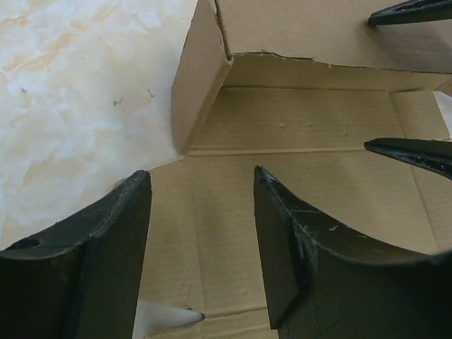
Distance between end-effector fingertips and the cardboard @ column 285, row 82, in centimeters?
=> 13.0 centimeters
